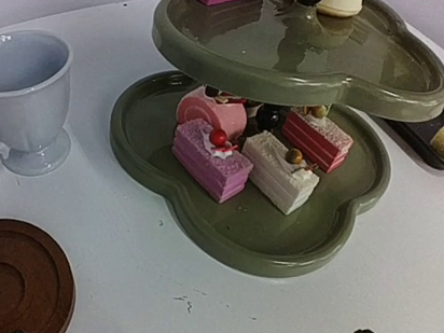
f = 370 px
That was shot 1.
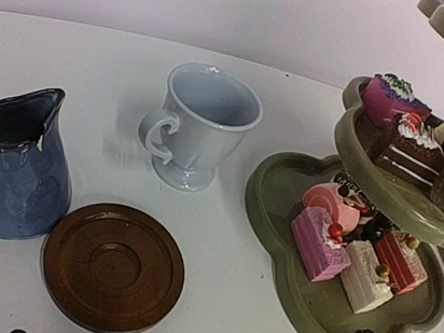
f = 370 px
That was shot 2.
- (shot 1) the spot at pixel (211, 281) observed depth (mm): 255
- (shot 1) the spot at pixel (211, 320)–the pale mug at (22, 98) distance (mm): 196
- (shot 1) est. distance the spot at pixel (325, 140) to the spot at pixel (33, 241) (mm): 264
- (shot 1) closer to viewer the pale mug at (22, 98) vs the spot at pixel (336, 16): pale mug at (22, 98)
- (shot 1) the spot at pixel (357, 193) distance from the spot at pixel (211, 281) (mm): 170
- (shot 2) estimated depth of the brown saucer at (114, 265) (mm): 267
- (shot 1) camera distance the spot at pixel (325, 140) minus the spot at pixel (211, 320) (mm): 100
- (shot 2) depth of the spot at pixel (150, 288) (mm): 264
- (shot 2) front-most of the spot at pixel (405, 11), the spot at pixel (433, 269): spot at pixel (433, 269)
